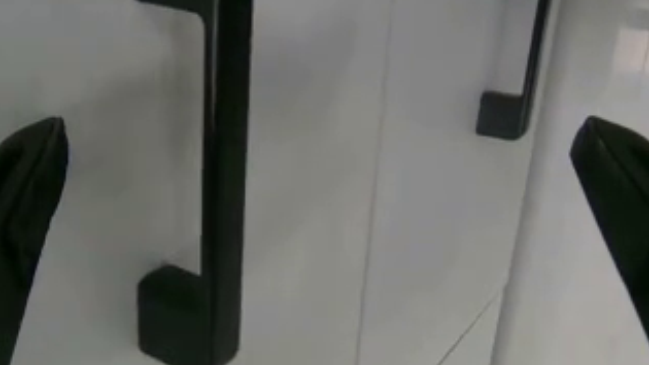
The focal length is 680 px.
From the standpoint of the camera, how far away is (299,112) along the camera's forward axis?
0.207m

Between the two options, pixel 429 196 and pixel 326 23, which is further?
pixel 429 196

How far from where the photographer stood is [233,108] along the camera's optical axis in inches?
5.31

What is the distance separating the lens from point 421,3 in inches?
10.26

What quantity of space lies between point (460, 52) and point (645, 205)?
211 mm

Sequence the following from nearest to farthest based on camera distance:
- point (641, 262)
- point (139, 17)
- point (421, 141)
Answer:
1. point (641, 262)
2. point (139, 17)
3. point (421, 141)

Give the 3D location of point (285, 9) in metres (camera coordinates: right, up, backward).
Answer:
(-0.012, 0.048, -0.187)

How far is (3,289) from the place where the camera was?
0.093m

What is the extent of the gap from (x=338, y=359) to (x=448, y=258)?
11.0 cm

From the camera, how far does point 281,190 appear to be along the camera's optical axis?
8.18 inches

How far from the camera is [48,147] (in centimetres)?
11.2

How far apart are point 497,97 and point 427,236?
8.0 centimetres

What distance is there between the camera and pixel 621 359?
0.499m

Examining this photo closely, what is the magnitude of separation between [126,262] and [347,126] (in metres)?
0.104

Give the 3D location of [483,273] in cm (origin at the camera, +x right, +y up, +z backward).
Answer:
(9.6, -5.6, -42.4)

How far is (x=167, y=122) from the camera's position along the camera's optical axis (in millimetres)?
155

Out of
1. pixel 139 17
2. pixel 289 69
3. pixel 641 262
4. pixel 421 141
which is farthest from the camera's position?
pixel 421 141

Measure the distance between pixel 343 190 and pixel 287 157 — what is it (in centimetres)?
4.3

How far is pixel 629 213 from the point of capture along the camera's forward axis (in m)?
0.113

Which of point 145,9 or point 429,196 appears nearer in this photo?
point 145,9

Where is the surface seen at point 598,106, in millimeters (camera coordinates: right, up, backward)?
(178, 50, -457)

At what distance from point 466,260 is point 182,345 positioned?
261 millimetres

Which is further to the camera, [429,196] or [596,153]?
[429,196]
